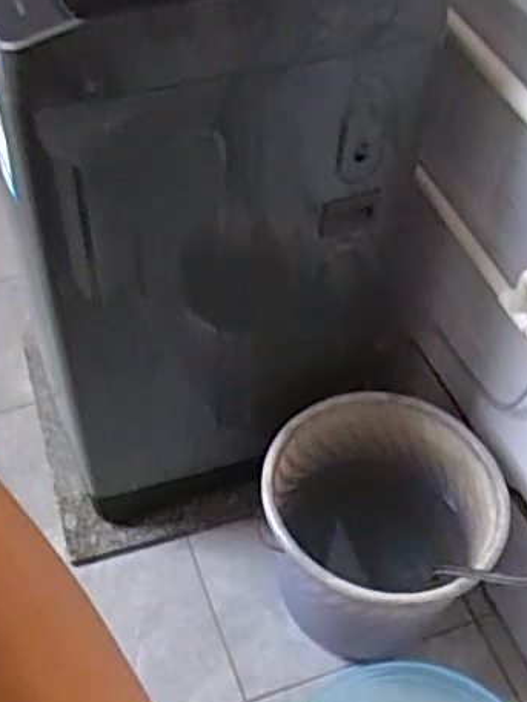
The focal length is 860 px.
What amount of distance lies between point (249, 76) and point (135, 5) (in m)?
0.140

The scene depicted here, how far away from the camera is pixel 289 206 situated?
1177mm

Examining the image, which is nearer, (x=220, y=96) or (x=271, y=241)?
(x=220, y=96)

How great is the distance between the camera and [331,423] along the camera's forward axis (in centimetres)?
133.5

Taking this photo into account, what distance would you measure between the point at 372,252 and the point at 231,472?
1.517 ft

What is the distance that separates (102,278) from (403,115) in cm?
53.7

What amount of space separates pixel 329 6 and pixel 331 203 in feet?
0.967

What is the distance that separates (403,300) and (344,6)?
0.490 meters

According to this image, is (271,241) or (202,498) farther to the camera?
(202,498)

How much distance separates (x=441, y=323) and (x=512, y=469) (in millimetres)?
245

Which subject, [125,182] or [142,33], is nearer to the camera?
[142,33]

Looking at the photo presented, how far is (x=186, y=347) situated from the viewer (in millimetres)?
1467

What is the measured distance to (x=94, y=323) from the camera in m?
1.430

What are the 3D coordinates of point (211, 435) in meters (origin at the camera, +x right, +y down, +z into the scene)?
(-0.097, 0.157, 1.594)

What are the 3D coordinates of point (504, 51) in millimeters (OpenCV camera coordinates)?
(282, -349, 1024)

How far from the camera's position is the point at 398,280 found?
1.291 meters

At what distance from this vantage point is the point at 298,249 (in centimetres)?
125.6

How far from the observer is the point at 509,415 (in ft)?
3.989

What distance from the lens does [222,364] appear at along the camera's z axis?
1490 mm

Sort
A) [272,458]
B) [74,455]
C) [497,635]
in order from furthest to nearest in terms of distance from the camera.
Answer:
[74,455]
[497,635]
[272,458]

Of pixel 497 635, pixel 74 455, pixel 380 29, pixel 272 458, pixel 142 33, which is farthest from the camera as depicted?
pixel 74 455

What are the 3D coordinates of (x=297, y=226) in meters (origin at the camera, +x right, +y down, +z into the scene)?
(0.047, -0.173, 1.217)

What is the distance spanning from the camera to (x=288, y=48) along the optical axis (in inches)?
39.41
